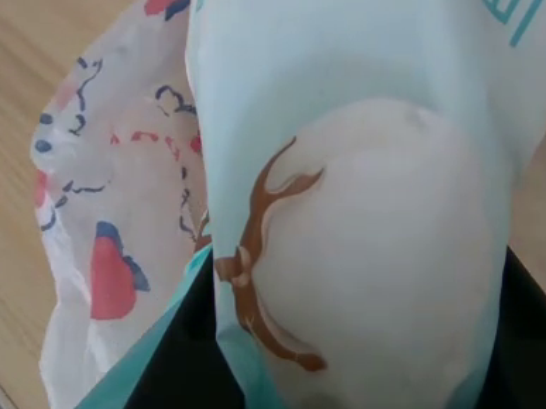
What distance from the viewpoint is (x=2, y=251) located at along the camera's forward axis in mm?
240

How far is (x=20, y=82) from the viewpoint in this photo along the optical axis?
0.28 m

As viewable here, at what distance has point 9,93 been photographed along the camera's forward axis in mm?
279

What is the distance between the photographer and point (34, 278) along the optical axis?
0.23m

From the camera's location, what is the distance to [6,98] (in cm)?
27.8
